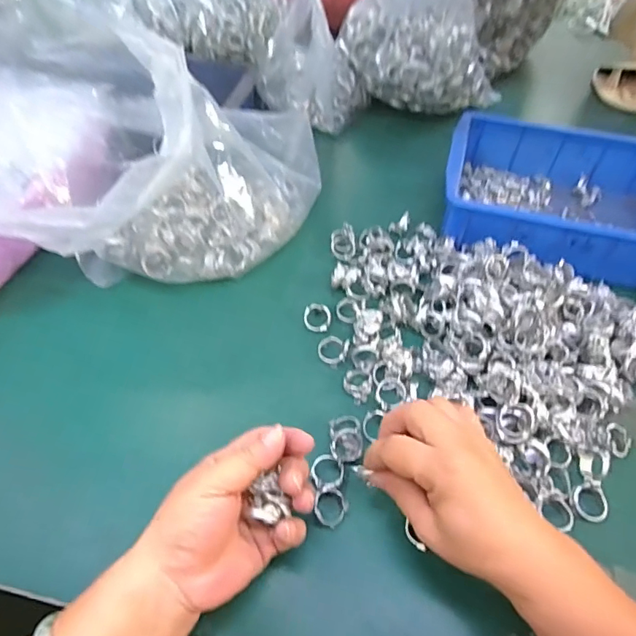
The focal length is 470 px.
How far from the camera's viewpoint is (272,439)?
28.7 cm

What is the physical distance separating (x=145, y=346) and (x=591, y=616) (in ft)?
1.299

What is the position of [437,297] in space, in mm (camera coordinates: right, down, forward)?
(113, -20, 444)

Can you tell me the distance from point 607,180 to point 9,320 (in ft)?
2.179

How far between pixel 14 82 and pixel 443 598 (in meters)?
0.543

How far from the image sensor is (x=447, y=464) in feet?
0.896

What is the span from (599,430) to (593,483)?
0.050 m

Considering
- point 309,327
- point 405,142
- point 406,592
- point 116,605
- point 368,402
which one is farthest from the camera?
point 405,142

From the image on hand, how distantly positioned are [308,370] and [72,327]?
23.0cm

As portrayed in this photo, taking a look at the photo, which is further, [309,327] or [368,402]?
[309,327]

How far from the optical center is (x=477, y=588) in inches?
12.49

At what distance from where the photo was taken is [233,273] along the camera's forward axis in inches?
18.65

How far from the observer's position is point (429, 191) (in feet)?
1.957

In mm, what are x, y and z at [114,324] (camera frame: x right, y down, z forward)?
(-198, 6, 458)

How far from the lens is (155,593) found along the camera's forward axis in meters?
0.256

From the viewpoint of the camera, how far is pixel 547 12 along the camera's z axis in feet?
2.292

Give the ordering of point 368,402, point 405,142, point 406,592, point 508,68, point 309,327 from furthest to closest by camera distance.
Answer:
point 508,68 → point 405,142 → point 309,327 → point 368,402 → point 406,592

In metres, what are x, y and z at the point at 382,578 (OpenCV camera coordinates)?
(0.044, 0.176, 0.317)

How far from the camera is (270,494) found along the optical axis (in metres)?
0.295

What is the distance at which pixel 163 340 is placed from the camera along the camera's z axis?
0.459m

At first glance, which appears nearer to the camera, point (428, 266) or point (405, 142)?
point (428, 266)

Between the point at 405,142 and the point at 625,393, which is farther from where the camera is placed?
the point at 405,142

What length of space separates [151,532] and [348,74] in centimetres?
61.8
